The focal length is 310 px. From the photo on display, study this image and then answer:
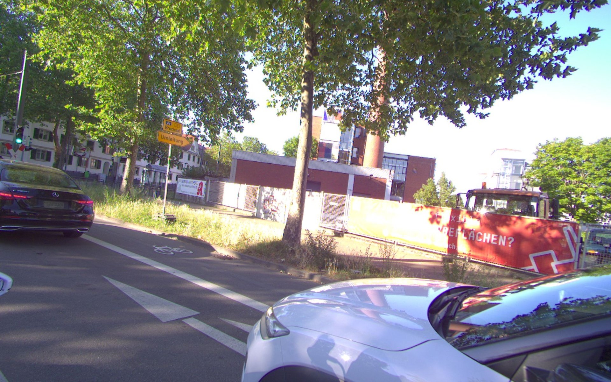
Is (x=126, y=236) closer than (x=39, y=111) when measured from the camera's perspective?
Yes

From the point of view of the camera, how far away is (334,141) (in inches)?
2135

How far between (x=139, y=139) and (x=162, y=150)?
44.9 meters

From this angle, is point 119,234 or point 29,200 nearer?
point 29,200

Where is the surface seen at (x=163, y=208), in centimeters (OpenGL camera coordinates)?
(-616, -38, -1348)

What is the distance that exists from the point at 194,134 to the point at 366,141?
40285 millimetres

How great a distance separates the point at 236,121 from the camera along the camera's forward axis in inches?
721

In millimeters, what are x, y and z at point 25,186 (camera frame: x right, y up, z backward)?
(-5040, 233, -5618)

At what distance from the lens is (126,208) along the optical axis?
12.1 m

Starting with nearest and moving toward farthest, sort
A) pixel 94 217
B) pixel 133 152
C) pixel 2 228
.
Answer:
pixel 2 228
pixel 94 217
pixel 133 152

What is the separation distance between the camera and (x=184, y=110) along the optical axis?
1930cm

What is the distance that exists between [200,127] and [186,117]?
1540 millimetres

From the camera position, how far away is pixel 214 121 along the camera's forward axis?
63.8ft

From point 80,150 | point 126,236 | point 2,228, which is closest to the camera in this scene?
point 2,228

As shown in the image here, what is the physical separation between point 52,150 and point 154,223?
52569 millimetres

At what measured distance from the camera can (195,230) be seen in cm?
994

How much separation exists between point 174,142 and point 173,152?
5070 cm

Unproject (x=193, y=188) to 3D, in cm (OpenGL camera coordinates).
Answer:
(-903, 87, -2511)

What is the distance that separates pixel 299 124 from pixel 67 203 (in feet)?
16.8

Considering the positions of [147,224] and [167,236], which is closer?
[167,236]

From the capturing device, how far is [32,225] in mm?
5506

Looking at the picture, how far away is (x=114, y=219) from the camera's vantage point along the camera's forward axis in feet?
34.7

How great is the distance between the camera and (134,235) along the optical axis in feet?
27.8
